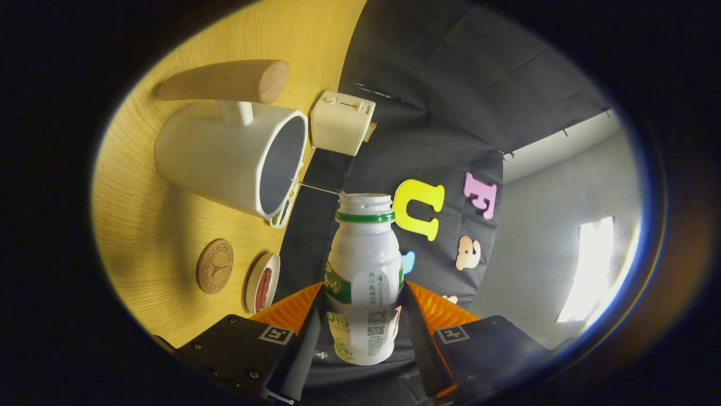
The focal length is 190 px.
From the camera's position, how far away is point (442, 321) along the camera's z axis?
0.075 meters

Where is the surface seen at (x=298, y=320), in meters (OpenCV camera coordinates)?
(-0.036, 0.074, 0.081)

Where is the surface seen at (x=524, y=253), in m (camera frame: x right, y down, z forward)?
(1.628, 0.557, 1.268)

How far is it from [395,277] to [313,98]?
47.6 cm

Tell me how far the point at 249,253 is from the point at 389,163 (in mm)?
751

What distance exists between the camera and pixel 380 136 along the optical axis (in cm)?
88.8

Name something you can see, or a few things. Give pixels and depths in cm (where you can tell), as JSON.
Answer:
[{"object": "cream-coloured toaster", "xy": [340, 123], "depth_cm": 44.5}, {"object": "wooden handle", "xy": [225, 81]}, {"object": "yellow wooden table", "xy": [144, 226]}, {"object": "small white dish", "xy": [262, 282]}, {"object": "small white bottle", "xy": [363, 272], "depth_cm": 10.3}, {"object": "round wooden coaster", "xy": [215, 265], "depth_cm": 17.1}]

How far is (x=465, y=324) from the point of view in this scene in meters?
0.062

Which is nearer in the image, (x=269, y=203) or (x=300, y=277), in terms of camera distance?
(x=269, y=203)

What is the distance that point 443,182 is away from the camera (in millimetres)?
928

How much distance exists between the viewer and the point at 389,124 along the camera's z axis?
0.900 meters

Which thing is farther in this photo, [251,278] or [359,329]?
[251,278]

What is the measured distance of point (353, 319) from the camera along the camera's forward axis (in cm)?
10.2

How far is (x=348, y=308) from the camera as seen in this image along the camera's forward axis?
102 millimetres

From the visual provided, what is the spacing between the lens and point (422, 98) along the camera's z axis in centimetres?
81.9

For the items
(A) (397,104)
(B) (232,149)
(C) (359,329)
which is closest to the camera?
(B) (232,149)

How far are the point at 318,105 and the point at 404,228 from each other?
0.688m

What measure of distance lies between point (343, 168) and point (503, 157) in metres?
1.166
